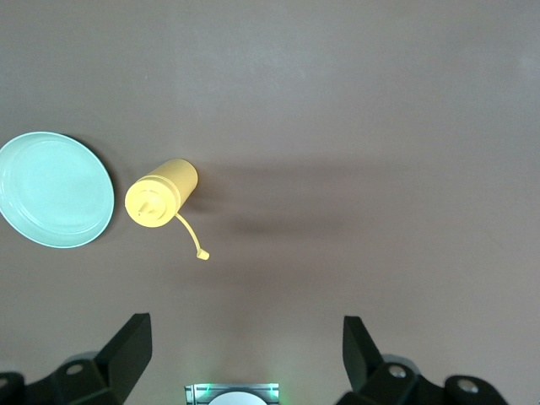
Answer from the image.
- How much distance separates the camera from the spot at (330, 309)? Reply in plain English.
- The spot at (330, 309) sits 636 millimeters from the camera.
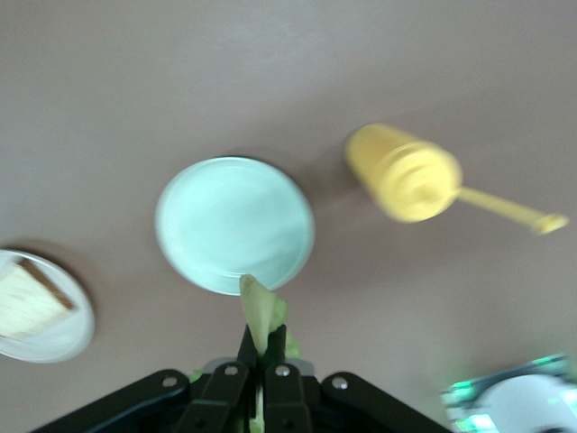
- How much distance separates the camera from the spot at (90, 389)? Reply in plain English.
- The spot at (90, 389) sits 607 millimeters from the camera.
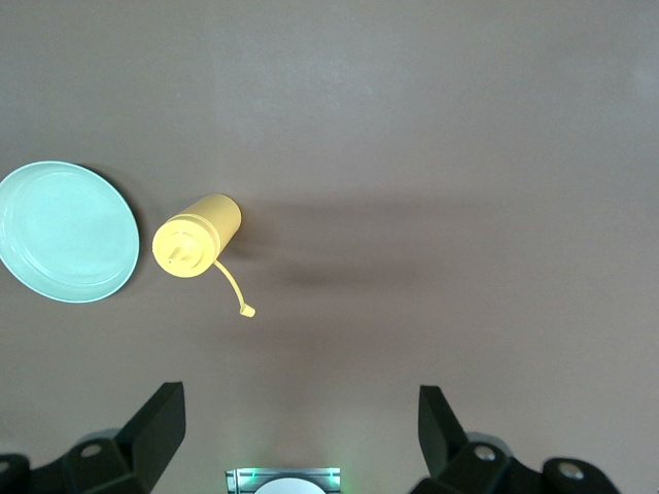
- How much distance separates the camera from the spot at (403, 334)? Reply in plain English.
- The spot at (403, 334) sits 615 millimeters from the camera.
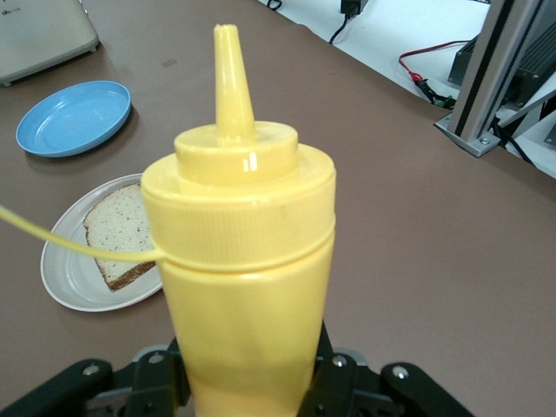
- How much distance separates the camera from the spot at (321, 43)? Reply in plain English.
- The spot at (321, 43) sits 674 millimeters from the camera.
